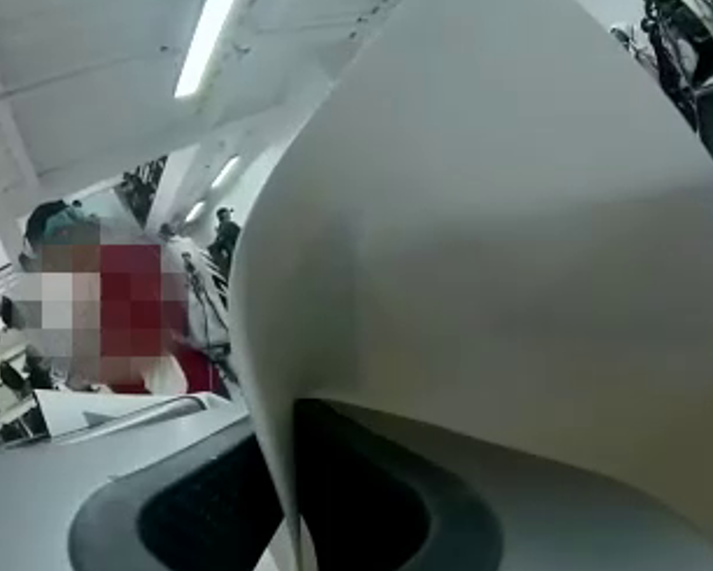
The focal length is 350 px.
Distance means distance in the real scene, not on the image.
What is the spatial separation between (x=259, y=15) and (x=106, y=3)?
126.3 centimetres

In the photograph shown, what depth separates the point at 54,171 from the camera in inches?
99.07

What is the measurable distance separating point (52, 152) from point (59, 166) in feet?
0.976

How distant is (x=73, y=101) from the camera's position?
190.9 centimetres

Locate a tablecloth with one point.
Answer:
(527,252)

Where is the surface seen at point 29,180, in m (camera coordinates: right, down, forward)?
(-2.868, -0.839, 2.214)

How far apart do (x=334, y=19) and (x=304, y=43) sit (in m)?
0.434

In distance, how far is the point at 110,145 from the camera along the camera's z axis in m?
2.874

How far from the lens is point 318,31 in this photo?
3.259 m

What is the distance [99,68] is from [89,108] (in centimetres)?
47.7

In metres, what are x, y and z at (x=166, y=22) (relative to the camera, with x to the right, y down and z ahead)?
(-1.288, -1.826, 1.807)

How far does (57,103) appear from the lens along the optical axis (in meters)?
1.796

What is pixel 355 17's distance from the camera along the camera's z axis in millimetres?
3437

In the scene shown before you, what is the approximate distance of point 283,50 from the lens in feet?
10.524

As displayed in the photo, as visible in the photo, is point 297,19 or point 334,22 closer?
point 297,19

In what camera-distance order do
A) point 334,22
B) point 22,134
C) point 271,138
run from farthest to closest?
point 271,138 → point 334,22 → point 22,134

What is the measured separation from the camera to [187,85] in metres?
2.083
